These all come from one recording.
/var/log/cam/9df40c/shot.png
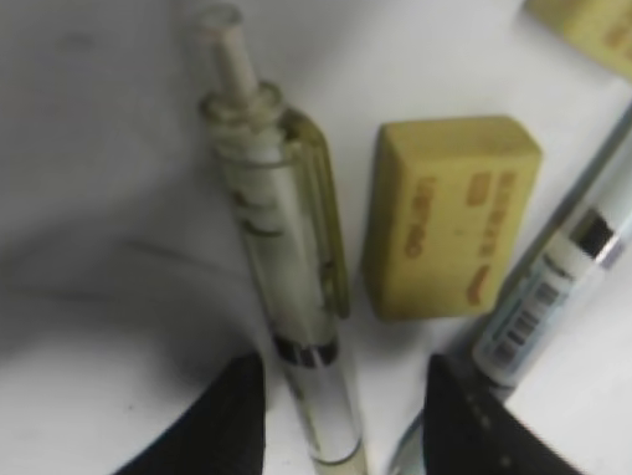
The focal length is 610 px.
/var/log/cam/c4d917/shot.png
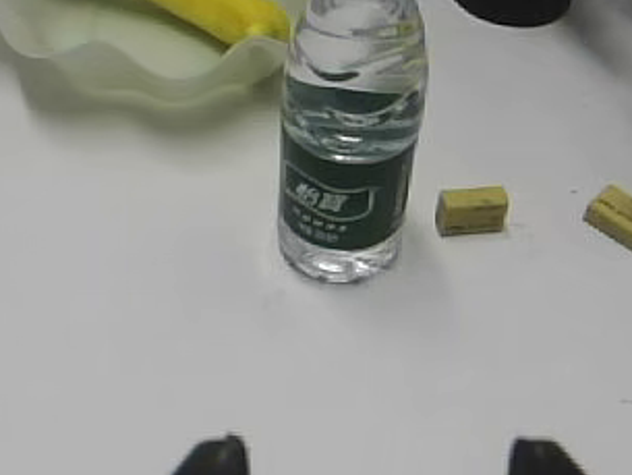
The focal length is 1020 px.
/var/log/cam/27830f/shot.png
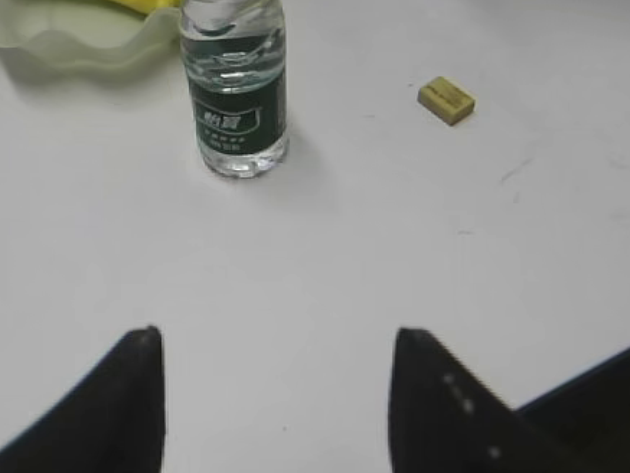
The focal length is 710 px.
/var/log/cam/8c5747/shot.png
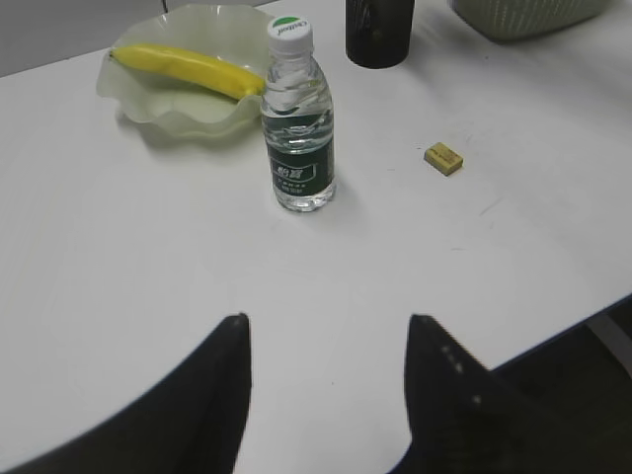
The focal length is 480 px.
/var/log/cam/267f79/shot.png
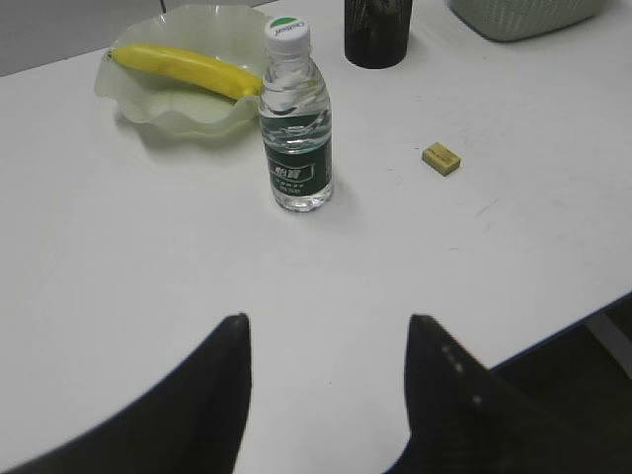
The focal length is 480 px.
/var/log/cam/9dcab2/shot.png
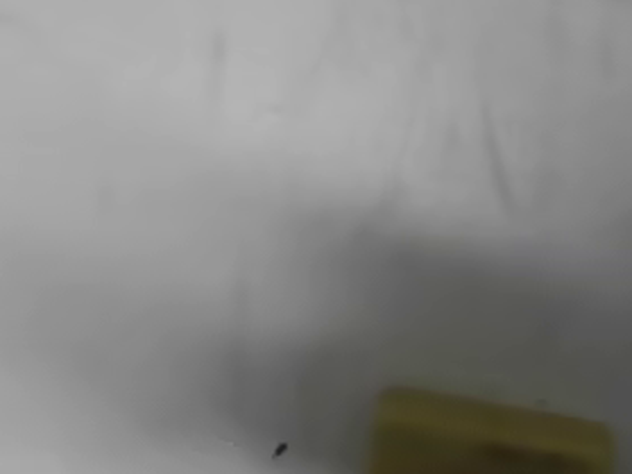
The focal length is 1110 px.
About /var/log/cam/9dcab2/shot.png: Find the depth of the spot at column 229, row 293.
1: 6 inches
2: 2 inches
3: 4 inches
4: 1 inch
1
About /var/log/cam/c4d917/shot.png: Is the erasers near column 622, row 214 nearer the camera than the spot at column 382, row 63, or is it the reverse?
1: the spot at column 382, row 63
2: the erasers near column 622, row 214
1
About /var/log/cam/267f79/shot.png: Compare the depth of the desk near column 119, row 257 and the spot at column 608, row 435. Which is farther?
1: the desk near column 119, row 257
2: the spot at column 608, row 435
2
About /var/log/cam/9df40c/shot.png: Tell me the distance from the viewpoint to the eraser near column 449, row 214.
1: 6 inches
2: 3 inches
2
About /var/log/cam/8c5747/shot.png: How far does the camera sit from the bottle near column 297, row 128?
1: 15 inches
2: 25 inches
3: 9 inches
1
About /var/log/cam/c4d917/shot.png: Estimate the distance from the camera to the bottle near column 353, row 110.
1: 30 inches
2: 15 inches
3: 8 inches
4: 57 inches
2
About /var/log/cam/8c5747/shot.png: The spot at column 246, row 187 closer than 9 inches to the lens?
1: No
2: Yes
1
